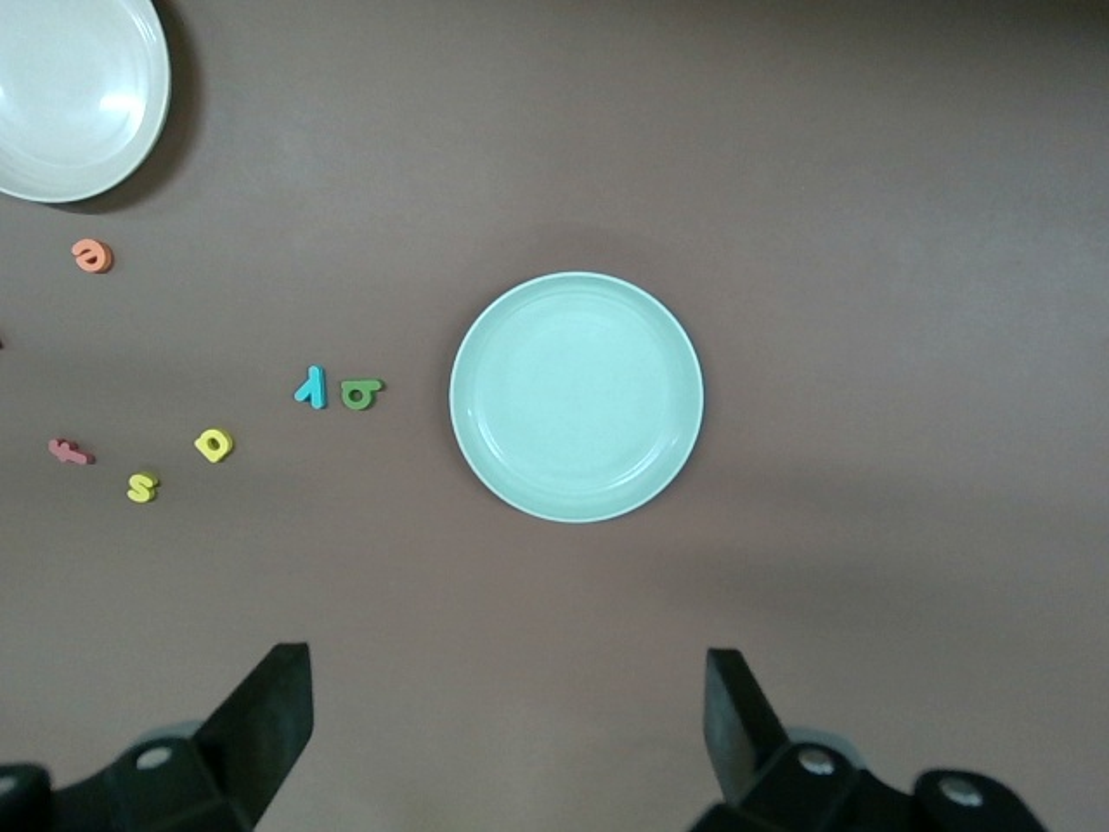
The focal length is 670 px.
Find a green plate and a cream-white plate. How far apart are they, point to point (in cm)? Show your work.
Green plate: at (576, 380), depth ≈ 54.4 cm
Cream-white plate: at (82, 61), depth ≈ 50.4 cm
Difference in the image plane ≈ 44.6 cm
Depth difference = 54.4 − 50.4 = 4.0 cm
Total distance = √(difference in the image plane² + depth difference²) = √(44.6² + 4.0²) = 44.8 cm
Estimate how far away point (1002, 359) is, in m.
0.534
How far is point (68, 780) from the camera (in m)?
0.630
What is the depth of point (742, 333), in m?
0.537
